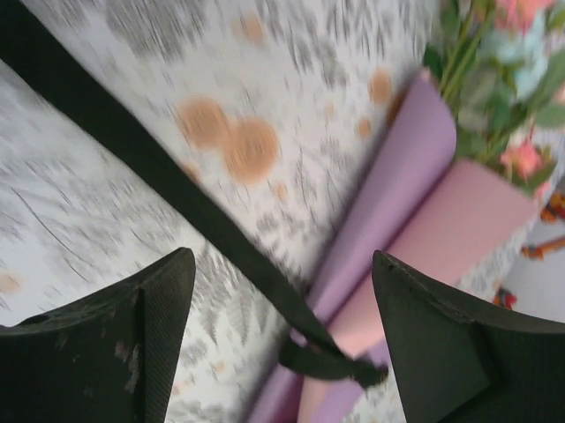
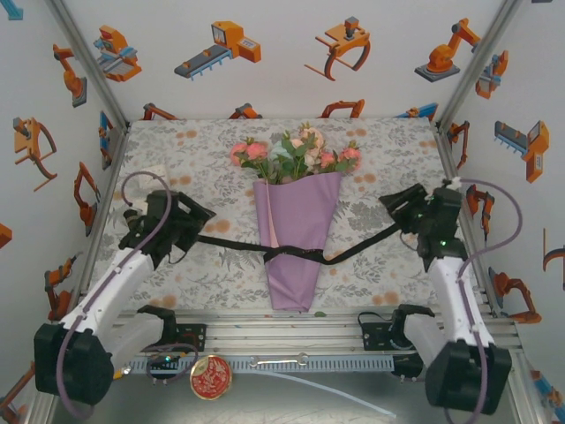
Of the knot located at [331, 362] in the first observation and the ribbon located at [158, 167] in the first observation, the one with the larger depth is the knot.
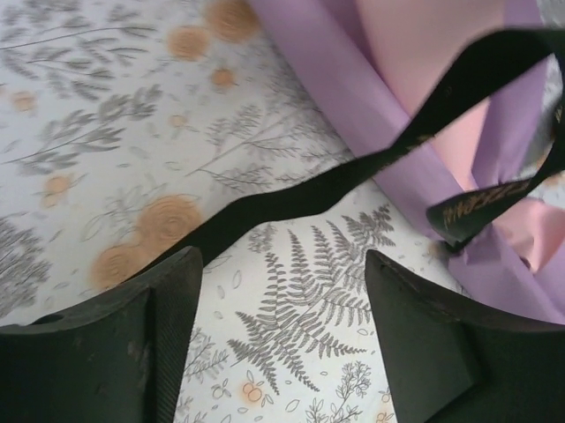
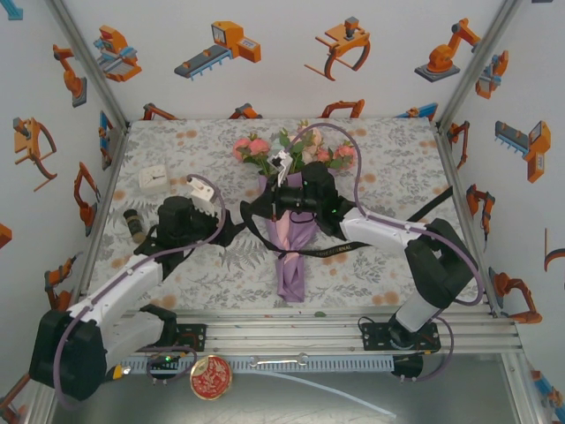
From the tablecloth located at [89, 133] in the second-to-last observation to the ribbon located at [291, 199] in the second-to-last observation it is 0.15 m.
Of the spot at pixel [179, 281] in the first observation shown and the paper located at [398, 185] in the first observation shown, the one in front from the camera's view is the spot at pixel [179, 281] in the first observation shown.
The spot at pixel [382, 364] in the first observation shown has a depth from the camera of 0.38 m.
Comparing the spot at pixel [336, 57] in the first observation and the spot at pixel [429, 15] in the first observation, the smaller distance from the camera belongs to the spot at pixel [336, 57] in the first observation.
